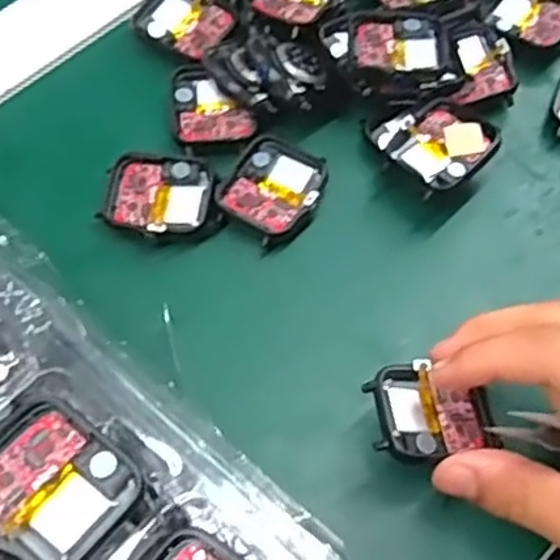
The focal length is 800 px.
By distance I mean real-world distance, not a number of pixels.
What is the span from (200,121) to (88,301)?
3.74 inches

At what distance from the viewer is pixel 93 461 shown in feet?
0.74

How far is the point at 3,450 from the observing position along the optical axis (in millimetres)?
228

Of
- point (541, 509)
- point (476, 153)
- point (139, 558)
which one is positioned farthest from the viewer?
point (476, 153)

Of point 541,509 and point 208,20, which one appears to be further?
point 208,20

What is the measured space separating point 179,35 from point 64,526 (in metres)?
0.24

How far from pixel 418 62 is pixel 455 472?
17.7 centimetres

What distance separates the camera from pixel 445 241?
13.39 inches

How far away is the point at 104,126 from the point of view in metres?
0.36

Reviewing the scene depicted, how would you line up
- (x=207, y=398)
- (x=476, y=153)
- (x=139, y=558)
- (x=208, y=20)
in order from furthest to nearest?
1. (x=208, y=20)
2. (x=476, y=153)
3. (x=207, y=398)
4. (x=139, y=558)

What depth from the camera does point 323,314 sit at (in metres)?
0.32

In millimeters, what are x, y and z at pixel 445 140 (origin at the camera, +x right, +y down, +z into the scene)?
(71, -59, 334)

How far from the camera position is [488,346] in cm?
25.2

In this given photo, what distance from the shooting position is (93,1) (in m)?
0.39

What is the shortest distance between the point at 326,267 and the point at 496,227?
0.08 m

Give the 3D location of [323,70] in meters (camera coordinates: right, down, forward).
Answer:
(0.020, -0.092, 0.354)

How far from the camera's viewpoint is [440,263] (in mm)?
336

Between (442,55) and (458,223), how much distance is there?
73mm

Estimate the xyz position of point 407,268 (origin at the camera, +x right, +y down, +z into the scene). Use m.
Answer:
(0.055, -0.005, 0.336)

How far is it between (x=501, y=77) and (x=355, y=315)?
5.18 inches

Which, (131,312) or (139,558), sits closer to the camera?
(139,558)

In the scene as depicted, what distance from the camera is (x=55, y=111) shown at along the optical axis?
0.36 meters
